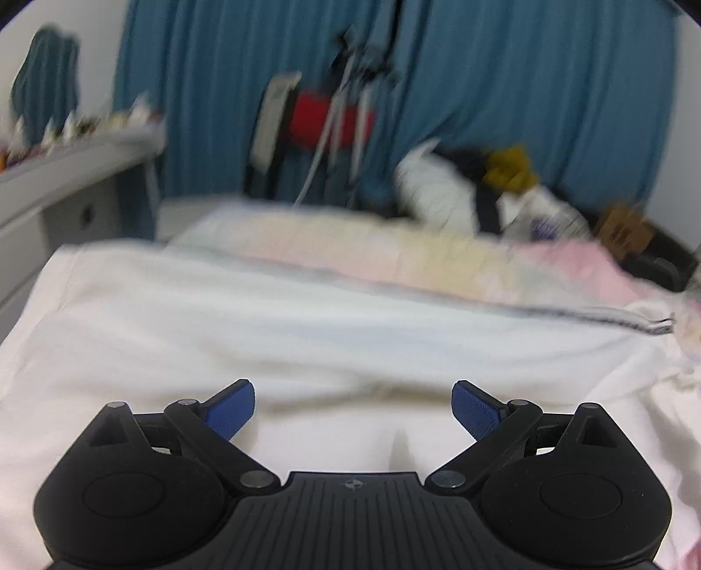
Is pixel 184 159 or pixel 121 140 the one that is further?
pixel 184 159

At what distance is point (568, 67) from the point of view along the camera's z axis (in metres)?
1.035

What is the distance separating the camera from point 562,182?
4.514ft

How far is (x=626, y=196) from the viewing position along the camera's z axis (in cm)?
133.9

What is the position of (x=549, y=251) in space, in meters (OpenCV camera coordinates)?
(0.428, -0.120, 0.623)

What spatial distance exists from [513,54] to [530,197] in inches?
31.52

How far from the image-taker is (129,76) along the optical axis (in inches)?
45.69

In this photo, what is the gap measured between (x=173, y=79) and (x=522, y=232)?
5.988 feet

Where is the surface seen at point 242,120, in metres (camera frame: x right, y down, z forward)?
(-0.562, -0.928, 1.383)

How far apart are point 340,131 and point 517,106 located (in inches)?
34.62

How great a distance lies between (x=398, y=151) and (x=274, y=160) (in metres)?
0.645

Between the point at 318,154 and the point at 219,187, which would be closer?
the point at 318,154

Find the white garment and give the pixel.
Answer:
[307,333]

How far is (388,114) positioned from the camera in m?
1.339

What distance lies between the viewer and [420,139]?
4.557 ft

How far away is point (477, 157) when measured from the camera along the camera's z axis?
124.1cm

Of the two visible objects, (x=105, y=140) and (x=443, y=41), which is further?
(x=443, y=41)

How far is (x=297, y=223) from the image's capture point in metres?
0.502
